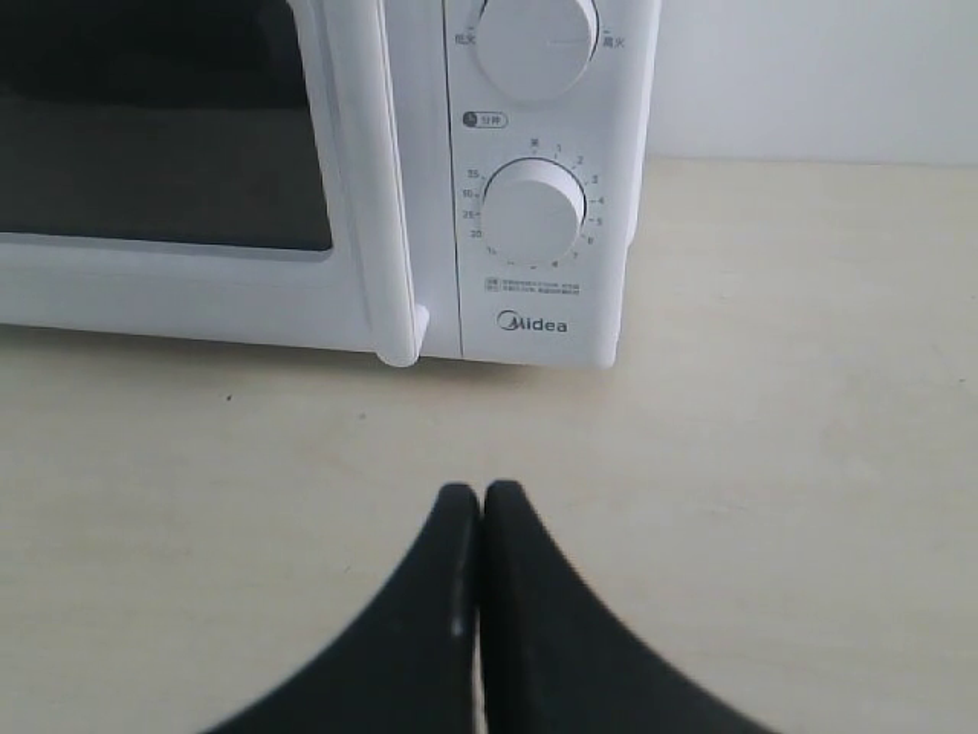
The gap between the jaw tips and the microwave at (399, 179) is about 223 millimetres.
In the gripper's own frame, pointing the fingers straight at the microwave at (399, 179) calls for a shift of 34 millimetres to the left and 22 millimetres up.
